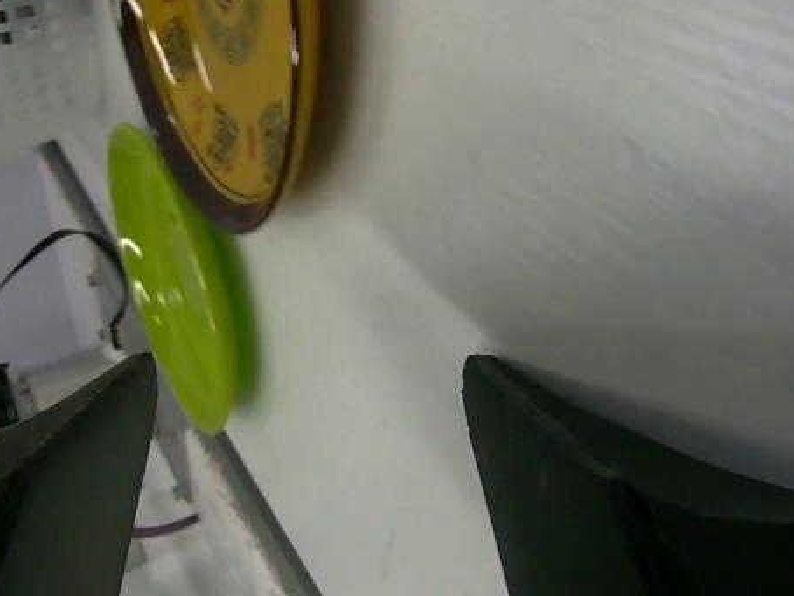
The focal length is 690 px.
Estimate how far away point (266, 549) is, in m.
0.355
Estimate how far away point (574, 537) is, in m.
0.093
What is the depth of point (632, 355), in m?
0.115
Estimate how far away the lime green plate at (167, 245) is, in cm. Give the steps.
Actual span ≈ 13.7 cm
Edge pixels: (133, 128), (219, 428)
Span in pixels = √((219 - 133)² + (428 - 128)²) = 312 px
Distance = focal length × actual span / span in pixels = 690 × 13.7 / 312 = 30.3 cm
